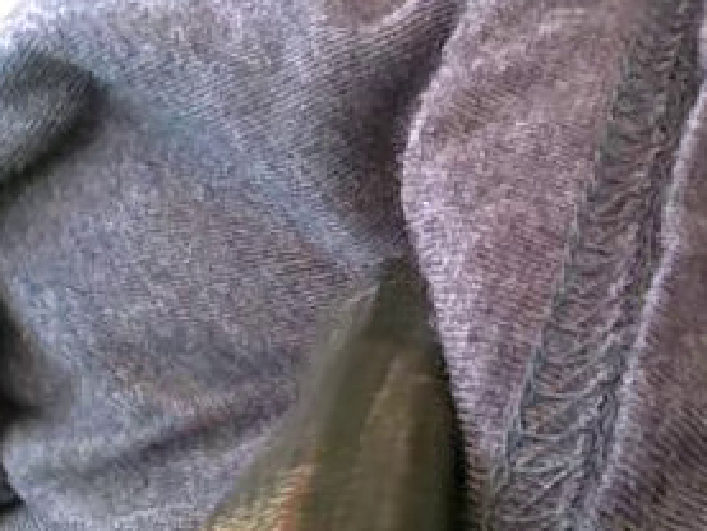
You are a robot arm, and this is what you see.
How much distance separates the camera from the spot at (593, 90)?
8.5 centimeters
From this vantage point, how far off is pixel (113, 134)?
11.8 centimeters
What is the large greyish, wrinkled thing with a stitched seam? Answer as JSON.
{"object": "knit fabric, likely a garment"}
Okay, pixel (396, 317) versus pixel (172, 90): which one's closer to the camera?
Pixel (396, 317)
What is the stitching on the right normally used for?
Joining or finishing fabric edges
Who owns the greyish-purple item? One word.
Unknown
Is the separation between pixel (361, 419) and the camera under 4 centimeters? (yes/no)
No
